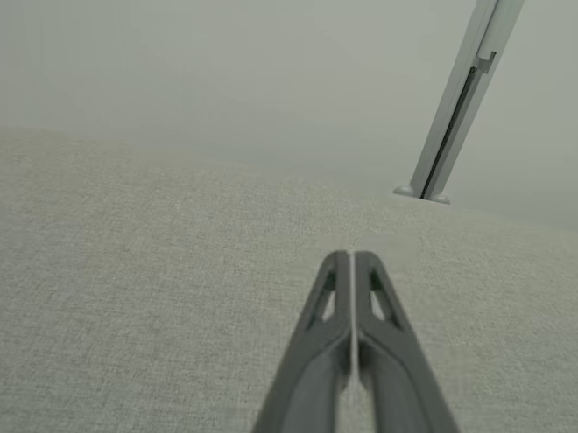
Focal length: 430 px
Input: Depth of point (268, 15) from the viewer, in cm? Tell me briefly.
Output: In camera coordinates, point (268, 15) has a depth of 66.1cm.
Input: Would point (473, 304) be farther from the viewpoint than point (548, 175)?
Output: Nope.
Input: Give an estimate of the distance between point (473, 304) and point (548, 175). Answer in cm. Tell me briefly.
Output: A straight line from point (473, 304) to point (548, 175) would be 61.0cm long.
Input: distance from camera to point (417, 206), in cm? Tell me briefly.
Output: The camera sees point (417, 206) at a depth of 42.7cm.
